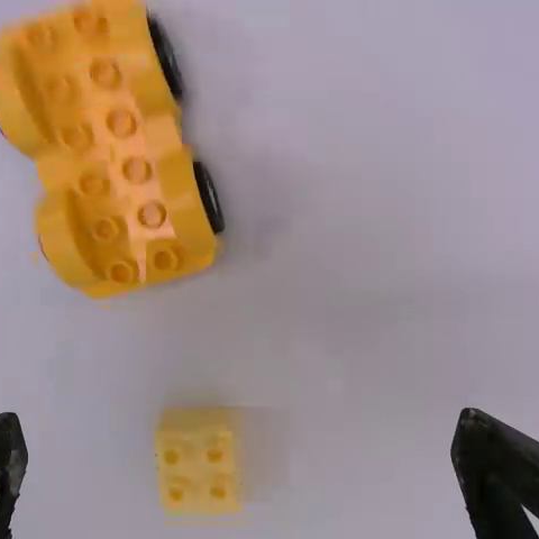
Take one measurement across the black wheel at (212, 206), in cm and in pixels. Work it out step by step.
True size ≈ 2.5 cm
Endpoints: (197, 160), (221, 232)
Size in pixels = sqrt((221 - 197)^2 + (232 - 160)^2) = 76 px
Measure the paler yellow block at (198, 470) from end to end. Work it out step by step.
True size ≈ 3.9 cm
Endpoints: (194, 409), (202, 513)
Size in pixels = sqrt((202 - 194)^2 + (513 - 409)^2) = 104 px
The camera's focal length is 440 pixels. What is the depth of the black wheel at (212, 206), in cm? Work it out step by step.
Depth = focal length * true size / size in pixels = 440 * 2.5 / 76 = 14.5 cm
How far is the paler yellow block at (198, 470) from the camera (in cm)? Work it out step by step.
Depth = focal length * true size / size in pixels = 440 * 3.9 / 104 = 16.5 cm
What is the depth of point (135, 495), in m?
0.195
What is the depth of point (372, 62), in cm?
15.2
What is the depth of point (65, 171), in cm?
14.3
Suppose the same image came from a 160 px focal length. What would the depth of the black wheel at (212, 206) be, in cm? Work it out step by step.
Depth = focal length * true size / size in pixels = 160 * 2.5 / 76 = 5.3 cm
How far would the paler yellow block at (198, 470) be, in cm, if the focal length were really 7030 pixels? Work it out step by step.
Depth = focal length * true size / size in pixels = 7030 * 3.9 / 104 = 263.6 cm
